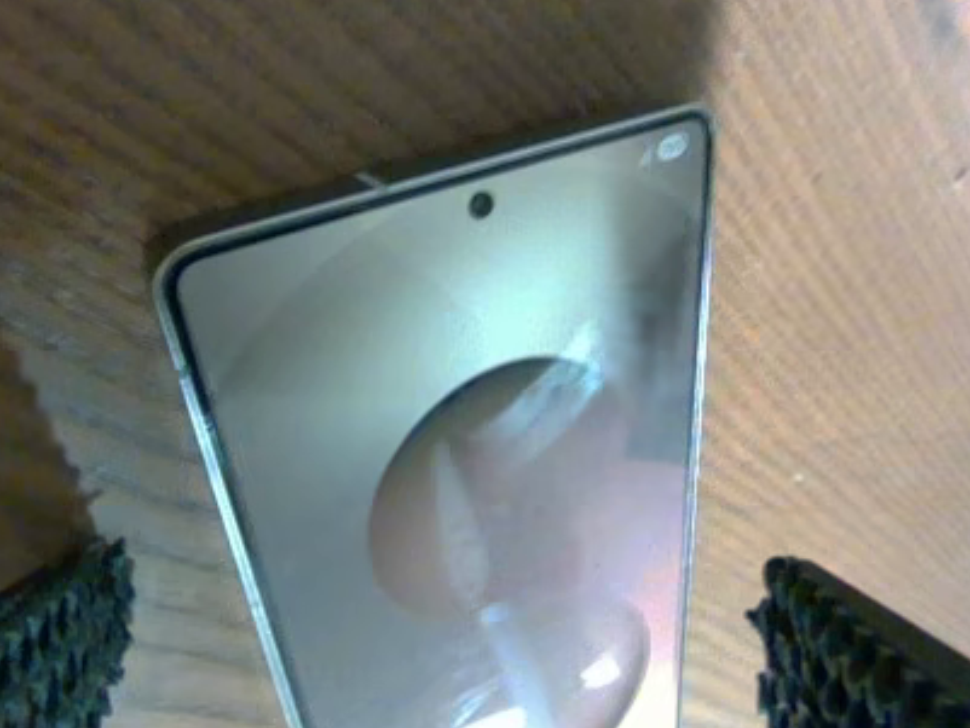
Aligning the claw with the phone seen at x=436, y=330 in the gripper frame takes 0.002 m to the left and 0.027 m up.
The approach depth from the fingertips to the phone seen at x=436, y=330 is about 0.019 m.
